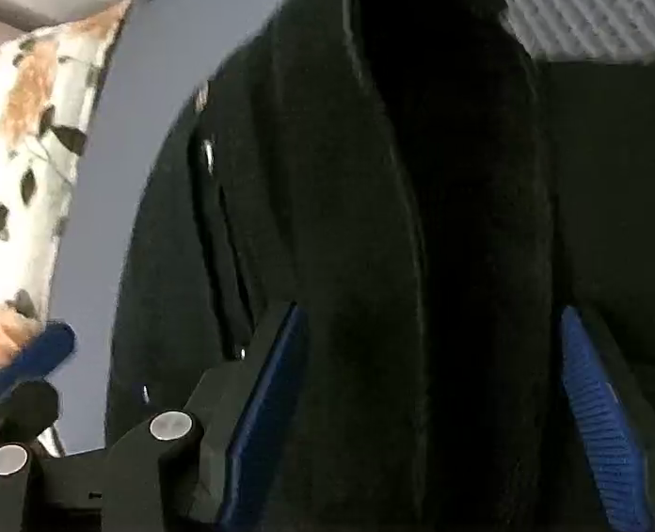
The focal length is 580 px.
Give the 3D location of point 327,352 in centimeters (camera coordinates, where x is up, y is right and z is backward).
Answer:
(-2.0, 0.0, -13.3)

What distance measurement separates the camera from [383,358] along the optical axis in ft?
0.400

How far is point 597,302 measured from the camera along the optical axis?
0.115 metres

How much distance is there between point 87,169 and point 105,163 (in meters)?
0.113

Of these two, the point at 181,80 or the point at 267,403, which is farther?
the point at 181,80

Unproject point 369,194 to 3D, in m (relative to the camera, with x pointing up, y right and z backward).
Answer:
(0.015, 0.009, -0.122)

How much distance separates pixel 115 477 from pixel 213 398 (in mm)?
24

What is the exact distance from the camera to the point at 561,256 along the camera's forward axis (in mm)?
122

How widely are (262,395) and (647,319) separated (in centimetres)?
7.6

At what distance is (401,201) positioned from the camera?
0.382ft

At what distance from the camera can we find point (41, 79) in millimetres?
771

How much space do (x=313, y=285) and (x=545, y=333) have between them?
54 millimetres

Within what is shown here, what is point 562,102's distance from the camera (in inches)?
5.10

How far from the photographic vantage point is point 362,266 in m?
0.125

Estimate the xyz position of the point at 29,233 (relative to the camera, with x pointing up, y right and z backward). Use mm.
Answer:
(27, -415, -731)

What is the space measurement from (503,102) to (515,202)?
0.084ft

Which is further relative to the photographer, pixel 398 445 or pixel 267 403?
pixel 398 445

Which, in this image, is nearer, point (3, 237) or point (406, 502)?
point (406, 502)

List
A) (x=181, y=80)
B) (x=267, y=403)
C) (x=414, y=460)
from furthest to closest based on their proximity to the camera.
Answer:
1. (x=181, y=80)
2. (x=414, y=460)
3. (x=267, y=403)

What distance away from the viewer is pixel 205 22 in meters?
0.414

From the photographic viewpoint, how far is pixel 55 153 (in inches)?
29.22

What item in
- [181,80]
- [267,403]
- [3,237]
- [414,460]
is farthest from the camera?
[3,237]

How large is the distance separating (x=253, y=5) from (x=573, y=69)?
261mm
